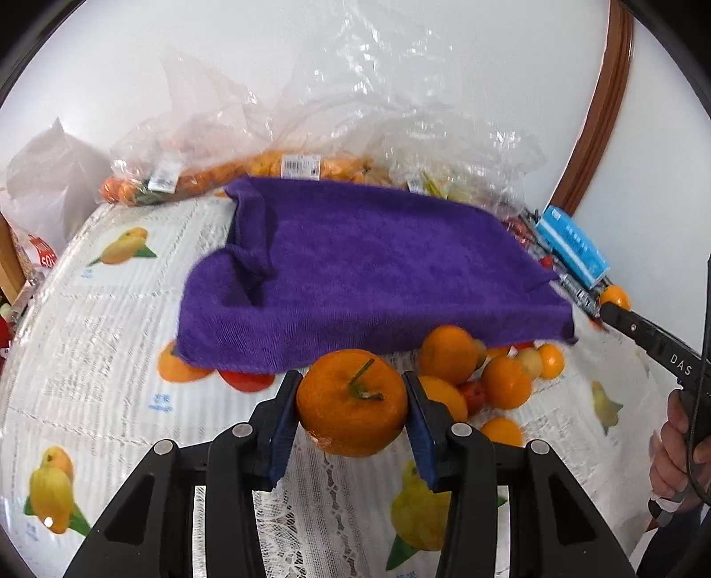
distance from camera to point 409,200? Roughly 32.6 cm
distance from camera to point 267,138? Roughly 22.8 cm
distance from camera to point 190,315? Roughly 14.4 cm
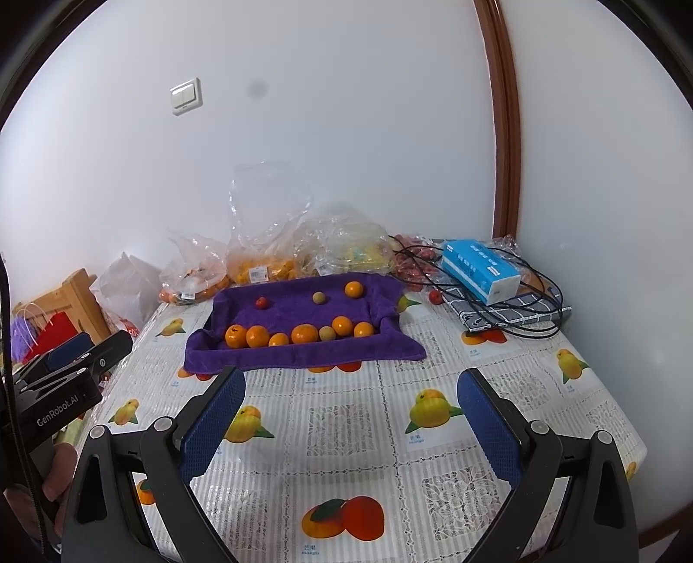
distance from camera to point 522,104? Roughly 42.7 cm
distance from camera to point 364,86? Roughly 48.0 cm
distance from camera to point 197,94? Roughly 43.5 cm
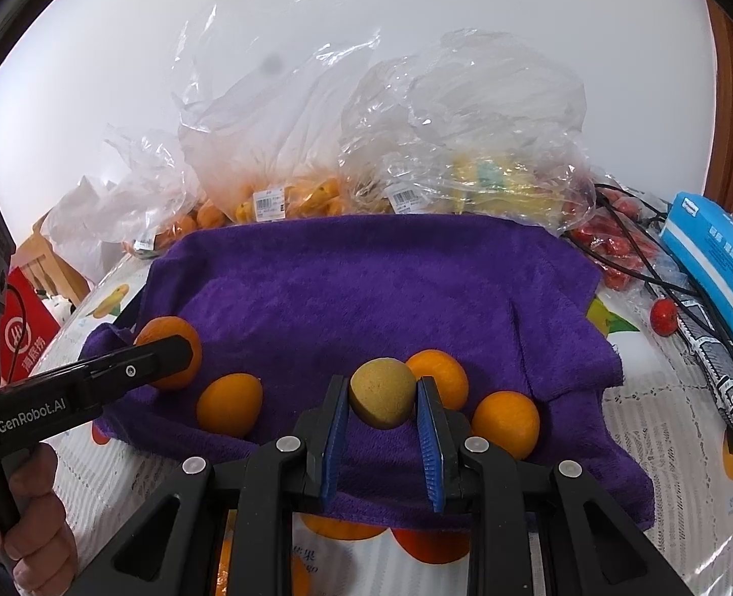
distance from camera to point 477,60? Roughly 12.5 cm
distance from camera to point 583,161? Roughly 16.1 cm
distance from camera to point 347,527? Roughly 11.3 cm
